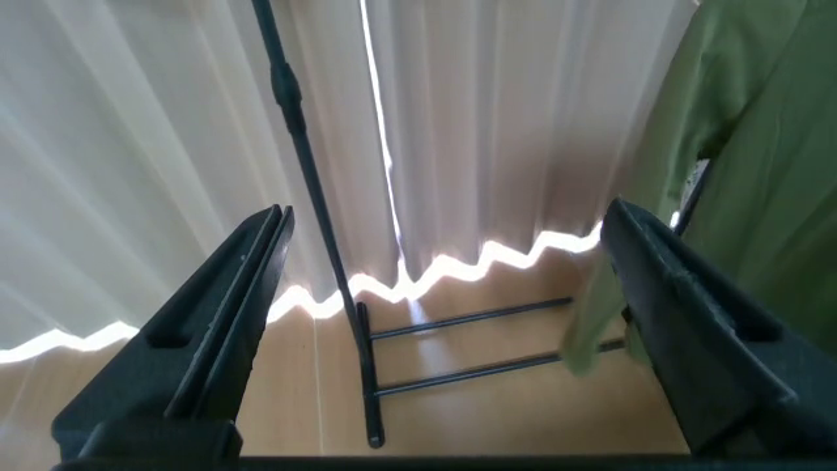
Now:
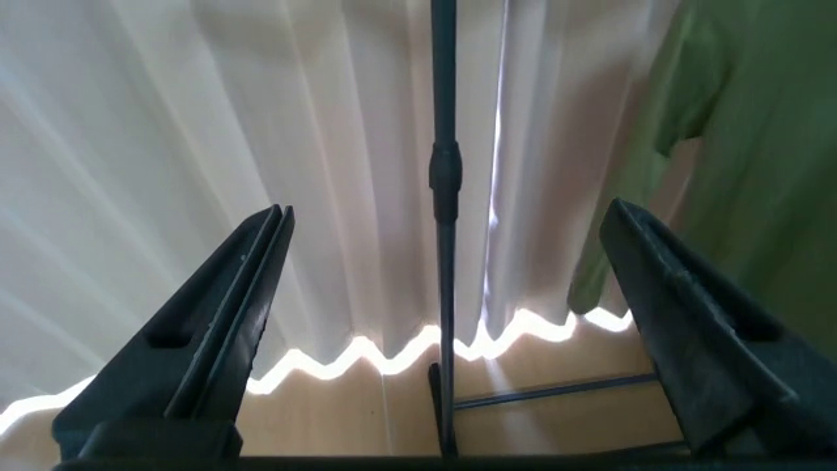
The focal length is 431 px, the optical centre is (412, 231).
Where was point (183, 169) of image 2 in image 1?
[105, 120]
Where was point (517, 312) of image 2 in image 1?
[435, 257]
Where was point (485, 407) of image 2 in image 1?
[402, 336]
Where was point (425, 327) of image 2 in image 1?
[354, 276]
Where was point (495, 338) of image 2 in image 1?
[415, 280]
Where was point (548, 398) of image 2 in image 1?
[460, 327]
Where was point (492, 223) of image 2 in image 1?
[388, 165]
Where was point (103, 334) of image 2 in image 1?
[49, 284]
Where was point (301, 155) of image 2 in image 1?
[207, 104]
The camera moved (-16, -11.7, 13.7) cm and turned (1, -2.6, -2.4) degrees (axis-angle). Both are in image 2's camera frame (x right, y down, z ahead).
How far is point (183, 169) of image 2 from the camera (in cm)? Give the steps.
Same point in image 1: (105, 120)
Lens distortion: small
Corrected for the turn = (105, 120) rotated by (-1, 2.6, 2.4) degrees = (139, 119)
Parallax in y = 119 - 169 = -50 px
Pixels from centre = 119 - 231 = -112 px
Depth = (focal length * move down - pixels from centre * move ahead) / parallax = (431 * (-11.7) - (-112) * 13.7) / (-50) = (-5042.7 - (-1534.4)) / (-50) = -3508.3 / (-50) = 70.2 cm
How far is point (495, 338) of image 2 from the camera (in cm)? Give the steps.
Same point in image 1: (415, 280)
Lens distortion: small
Corrected for the turn = (415, 280) rotated by (-1, 2.6, 2.4) degrees = (432, 288)
Parallax in x = 432 - 495 = -63 px
Pixels from centre = 432 - 412 = 20 px
Depth = (focal length * move right - pixels from centre * move ahead) / parallax = (431 * (-16) - 20 * 13.7) / (-63) = (-6896 - 274) / (-63) = -7170 / (-63) = 113.8 cm
